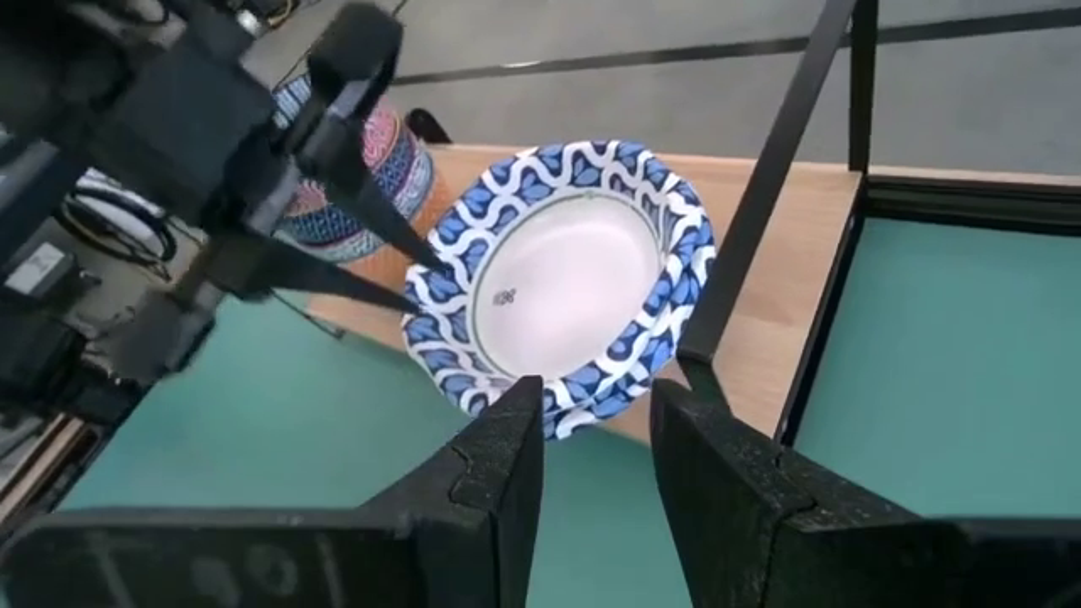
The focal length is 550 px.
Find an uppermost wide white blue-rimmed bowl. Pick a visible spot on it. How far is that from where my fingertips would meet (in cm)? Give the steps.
Where the fingertips would meet: at (601, 402), depth ≈ 10.9 cm
Uppermost wide white blue-rimmed bowl: at (571, 238), depth ≈ 34.0 cm
Forward = object depth - fingertip depth = 34.0 - 10.9 = 23.1 cm
Right of the fingertips ≈ 0.4 cm
Down from the fingertips ≈ -6.1 cm
Straight-line distance = sqrt(forward^2 + right^2 + down^2) = sqrt(23.1^2 + 0.4^2 + (-6.1)^2) = 23.9 cm
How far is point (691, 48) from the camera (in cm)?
191.1
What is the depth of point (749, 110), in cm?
162.9
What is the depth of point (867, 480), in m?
0.284
